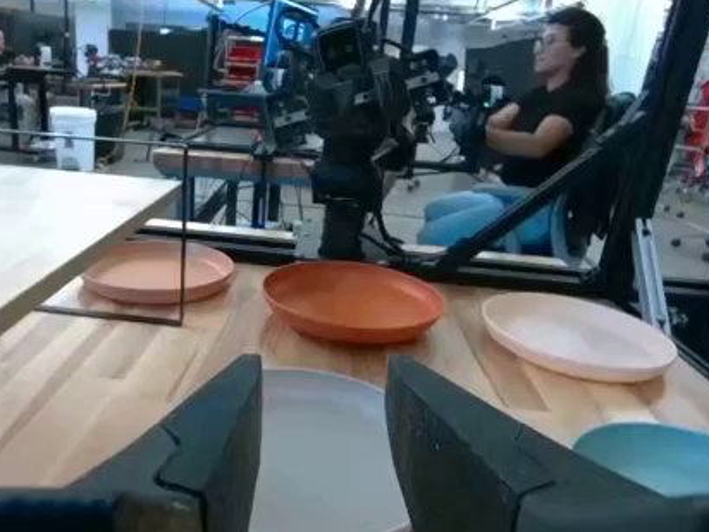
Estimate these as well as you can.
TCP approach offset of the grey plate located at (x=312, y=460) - 0.219 m
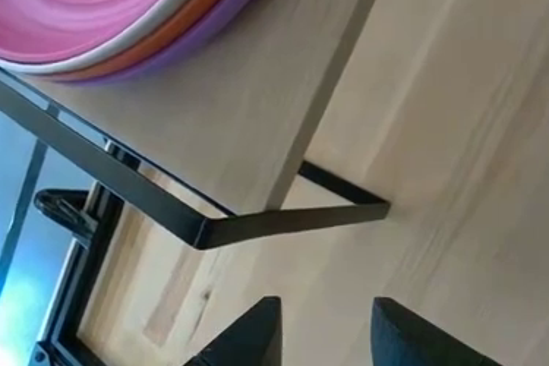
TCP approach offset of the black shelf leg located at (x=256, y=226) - 0.061 m
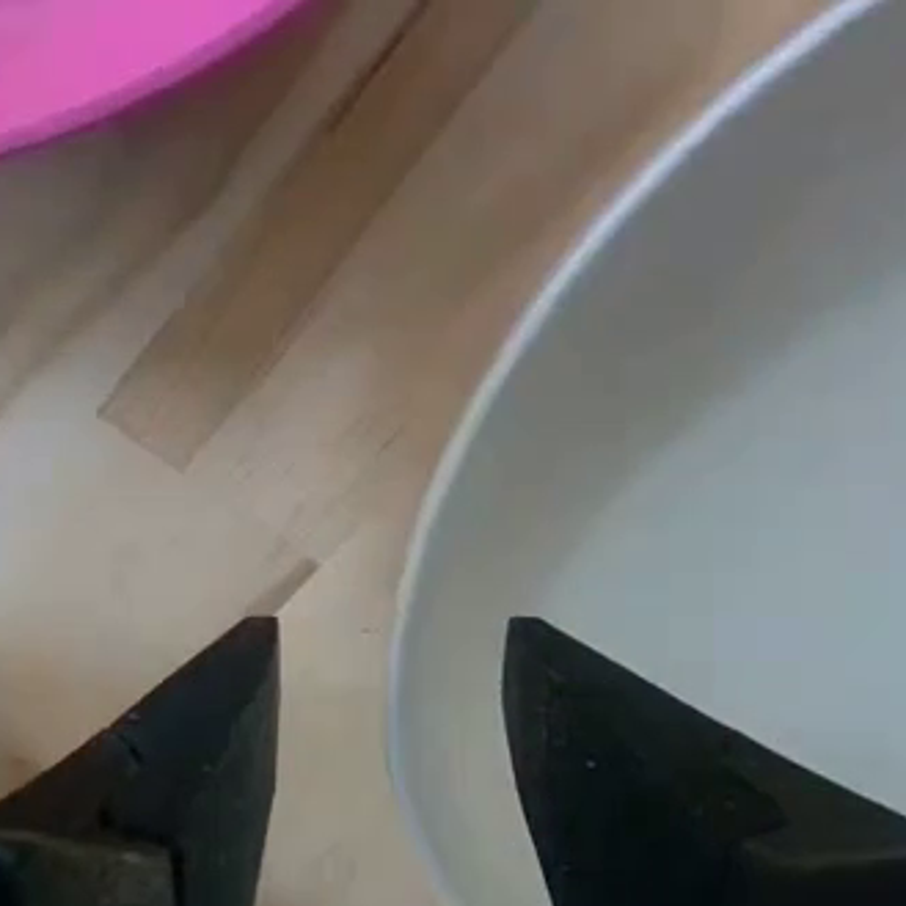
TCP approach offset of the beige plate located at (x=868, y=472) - 0.041 m
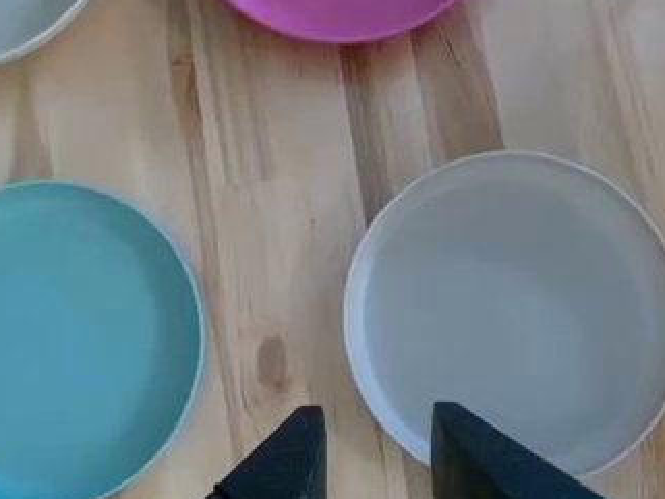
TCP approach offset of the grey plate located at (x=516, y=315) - 0.266 m
